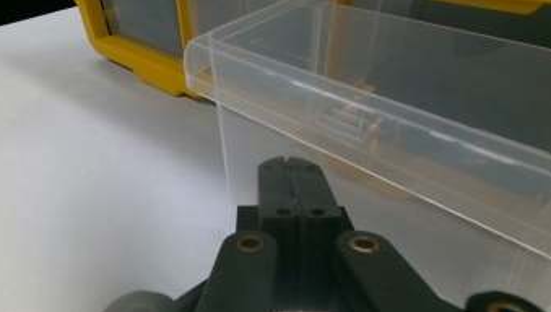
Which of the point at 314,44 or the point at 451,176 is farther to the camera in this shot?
the point at 314,44

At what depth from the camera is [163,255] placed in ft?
0.551

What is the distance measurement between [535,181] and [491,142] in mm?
12

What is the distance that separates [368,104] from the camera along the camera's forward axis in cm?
9.1

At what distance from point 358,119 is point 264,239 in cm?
4.2

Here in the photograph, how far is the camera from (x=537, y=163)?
3.07 inches

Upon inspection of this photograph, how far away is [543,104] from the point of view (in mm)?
151

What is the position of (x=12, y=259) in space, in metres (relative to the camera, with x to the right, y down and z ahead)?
(-0.129, 0.051, 0.163)

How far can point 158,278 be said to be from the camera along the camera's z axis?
0.519 ft

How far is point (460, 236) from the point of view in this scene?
0.601ft

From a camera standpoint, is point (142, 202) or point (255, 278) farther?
point (142, 202)

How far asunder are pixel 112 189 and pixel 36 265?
2.23 inches

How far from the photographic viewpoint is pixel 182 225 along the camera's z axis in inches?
7.22

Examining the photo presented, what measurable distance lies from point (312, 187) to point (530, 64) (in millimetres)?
116

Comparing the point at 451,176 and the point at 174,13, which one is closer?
the point at 451,176

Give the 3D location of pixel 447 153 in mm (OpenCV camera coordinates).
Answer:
(41, -1, 86)

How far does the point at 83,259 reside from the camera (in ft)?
0.540
